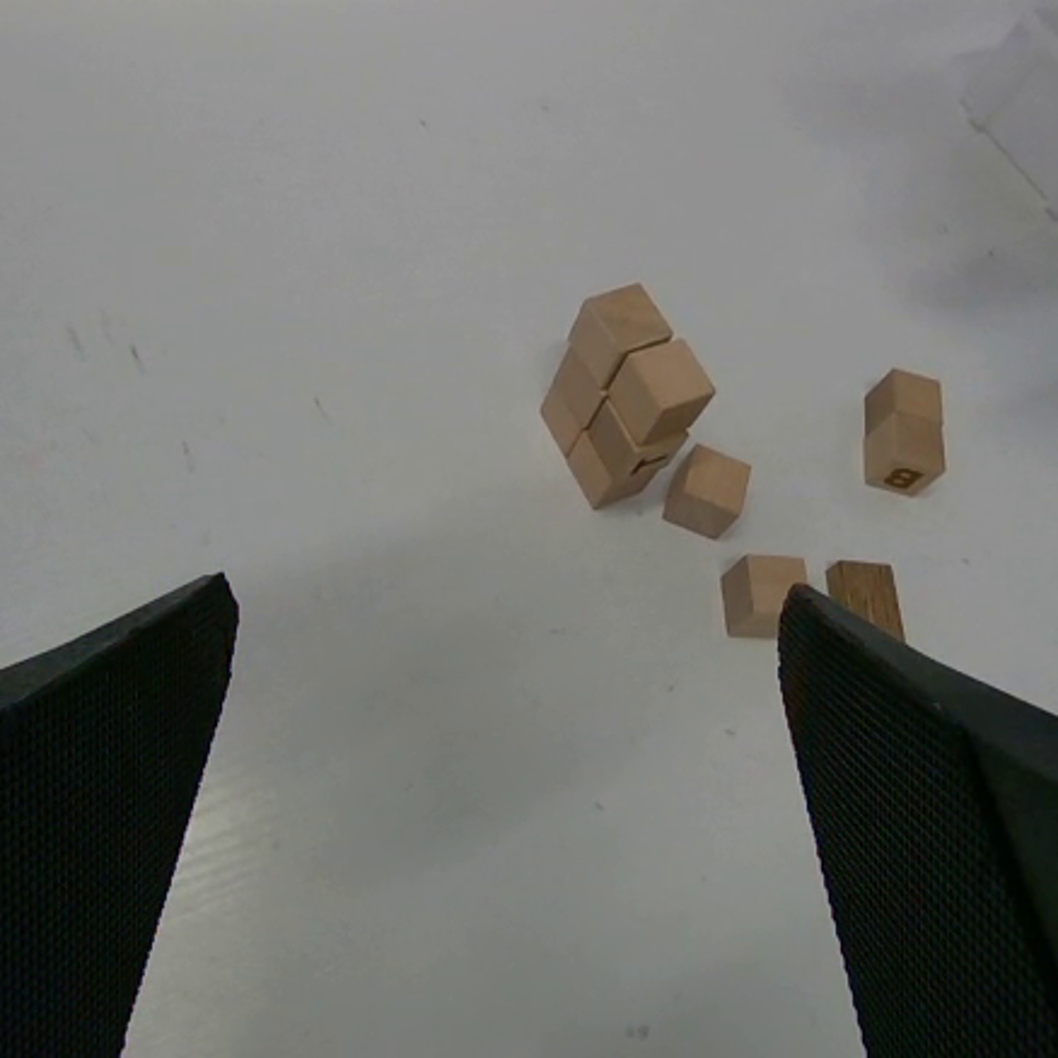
If someone accidentally deleted half the image and the wood block at pixel column 704, row 501 vanished, which half went, left or right? right
If this photo were rotated 180 degrees, would the wood block at pixel column 704, row 501 end up left of centre? yes
